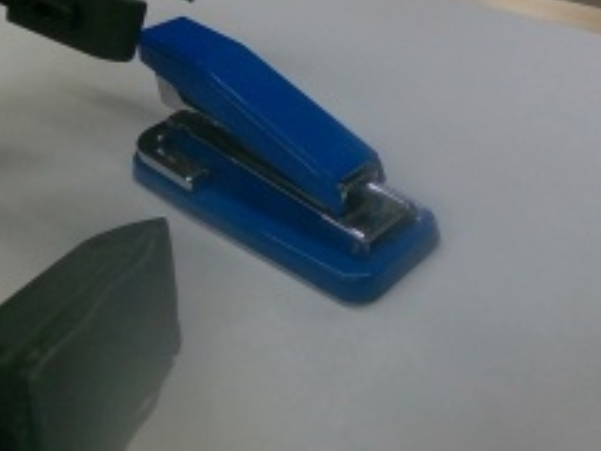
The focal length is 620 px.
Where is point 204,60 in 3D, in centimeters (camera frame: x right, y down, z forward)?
(-3.4, -6.1, 23.0)

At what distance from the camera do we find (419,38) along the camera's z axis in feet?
1.20

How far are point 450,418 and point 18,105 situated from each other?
276 millimetres

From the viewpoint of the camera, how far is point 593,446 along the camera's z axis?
0.15m

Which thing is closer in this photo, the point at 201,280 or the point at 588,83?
the point at 201,280

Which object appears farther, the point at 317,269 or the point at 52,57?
the point at 52,57

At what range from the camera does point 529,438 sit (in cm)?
15.9

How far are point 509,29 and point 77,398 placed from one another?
360 millimetres

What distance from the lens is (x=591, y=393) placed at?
6.54 inches

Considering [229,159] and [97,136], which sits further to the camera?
[97,136]

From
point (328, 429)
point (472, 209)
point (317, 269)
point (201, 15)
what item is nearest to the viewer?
point (328, 429)

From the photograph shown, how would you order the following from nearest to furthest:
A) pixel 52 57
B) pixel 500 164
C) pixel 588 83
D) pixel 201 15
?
pixel 500 164, pixel 588 83, pixel 52 57, pixel 201 15

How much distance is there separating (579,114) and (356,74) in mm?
120

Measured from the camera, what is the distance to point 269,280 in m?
0.22

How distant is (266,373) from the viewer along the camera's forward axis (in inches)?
7.39

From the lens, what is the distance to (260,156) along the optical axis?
0.23m

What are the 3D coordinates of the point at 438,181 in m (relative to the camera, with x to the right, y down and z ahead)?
(0.058, -0.018, 0.251)

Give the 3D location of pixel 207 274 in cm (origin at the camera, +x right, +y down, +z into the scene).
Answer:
(-3.1, 1.7, 22.4)

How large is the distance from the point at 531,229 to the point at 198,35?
0.15 meters

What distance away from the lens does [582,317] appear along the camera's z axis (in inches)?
7.38

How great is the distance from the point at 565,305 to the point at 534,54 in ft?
0.64

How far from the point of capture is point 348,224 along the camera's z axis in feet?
0.68

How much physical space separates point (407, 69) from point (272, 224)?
0.508 feet
